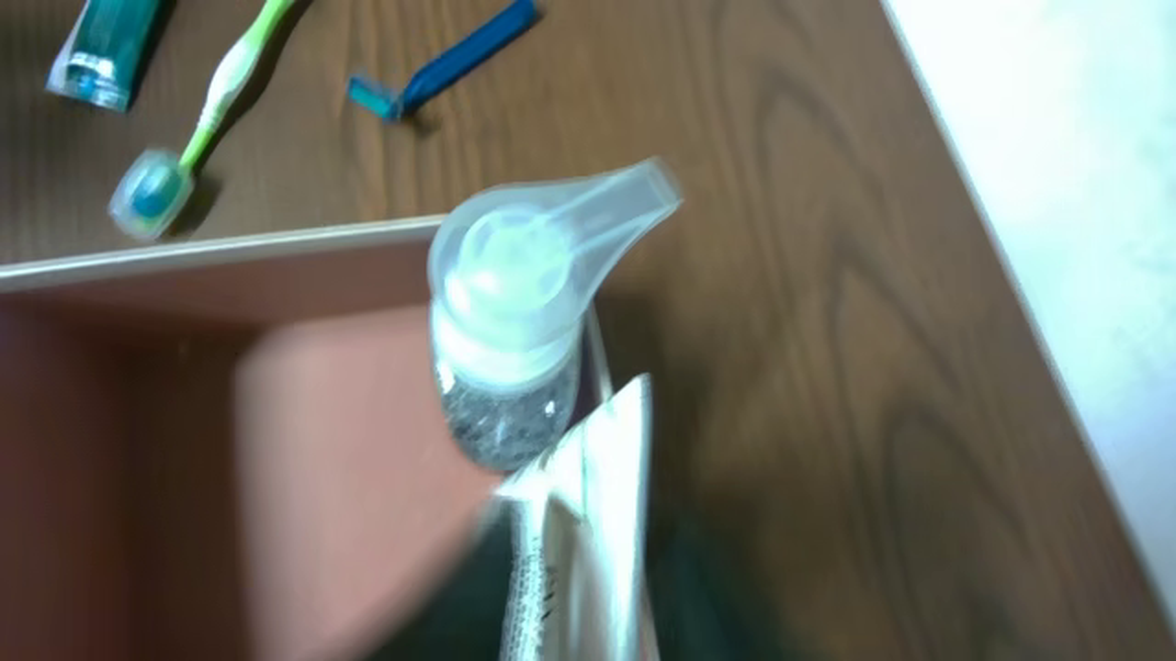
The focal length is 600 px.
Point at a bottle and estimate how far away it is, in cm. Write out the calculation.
Pixel: (533, 241)
Edges: (432, 244), (583, 320)
Size in pixels = sqrt((583 - 432)**2 + (320 - 244)**2) = 169 px
Real size ~ 3.6 cm
Distance = focal length * real size / size in pixels = 600 * 3.6 / 169 = 12.8 cm
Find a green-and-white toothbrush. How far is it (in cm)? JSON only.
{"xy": [157, 184], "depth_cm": 25.8}
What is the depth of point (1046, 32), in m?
0.30
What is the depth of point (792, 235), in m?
0.33
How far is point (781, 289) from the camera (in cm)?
32.2
